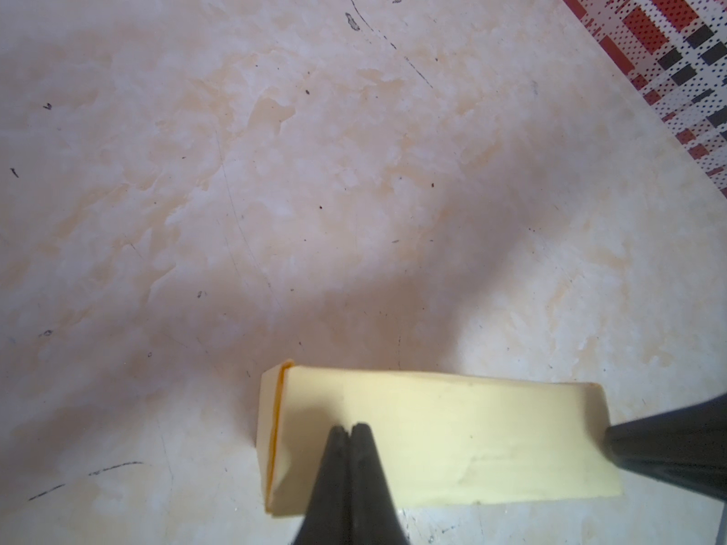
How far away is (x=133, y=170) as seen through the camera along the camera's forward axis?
0.197 m

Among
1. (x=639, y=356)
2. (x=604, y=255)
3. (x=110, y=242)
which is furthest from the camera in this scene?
(x=604, y=255)

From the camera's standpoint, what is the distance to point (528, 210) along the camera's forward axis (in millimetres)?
318

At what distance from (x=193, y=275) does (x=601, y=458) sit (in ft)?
0.750

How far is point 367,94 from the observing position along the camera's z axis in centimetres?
28.6

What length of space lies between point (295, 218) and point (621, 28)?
0.615 metres

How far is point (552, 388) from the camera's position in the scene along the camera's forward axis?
0.137 m

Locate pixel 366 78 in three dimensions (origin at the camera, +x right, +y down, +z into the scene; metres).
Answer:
(0.003, -0.173, 0.292)

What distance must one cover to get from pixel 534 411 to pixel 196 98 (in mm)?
282

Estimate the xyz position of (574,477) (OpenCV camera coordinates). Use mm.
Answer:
(84, 77, 128)

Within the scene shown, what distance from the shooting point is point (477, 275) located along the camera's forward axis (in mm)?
273

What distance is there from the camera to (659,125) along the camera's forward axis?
464 millimetres

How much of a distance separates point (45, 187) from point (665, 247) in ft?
1.936

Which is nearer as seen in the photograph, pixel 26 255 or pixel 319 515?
pixel 319 515

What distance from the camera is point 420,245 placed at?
10.25 inches

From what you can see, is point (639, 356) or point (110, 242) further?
point (639, 356)

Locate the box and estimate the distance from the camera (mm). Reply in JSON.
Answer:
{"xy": [450, 443], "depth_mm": 114}

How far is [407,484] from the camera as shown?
4.12 inches
